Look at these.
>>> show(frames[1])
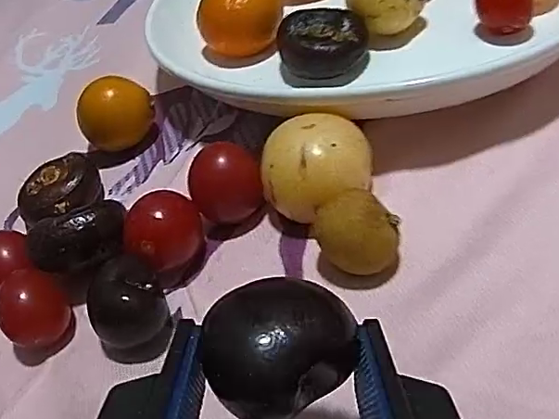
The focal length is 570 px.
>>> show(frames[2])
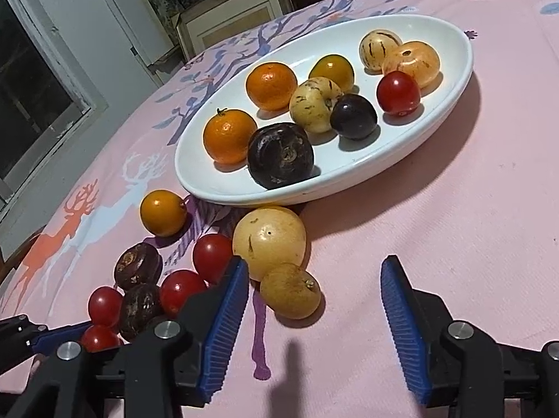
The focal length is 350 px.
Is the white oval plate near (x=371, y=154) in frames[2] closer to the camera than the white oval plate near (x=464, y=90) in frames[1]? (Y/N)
Y
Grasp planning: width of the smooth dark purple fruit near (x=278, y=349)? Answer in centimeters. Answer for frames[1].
3.3 cm
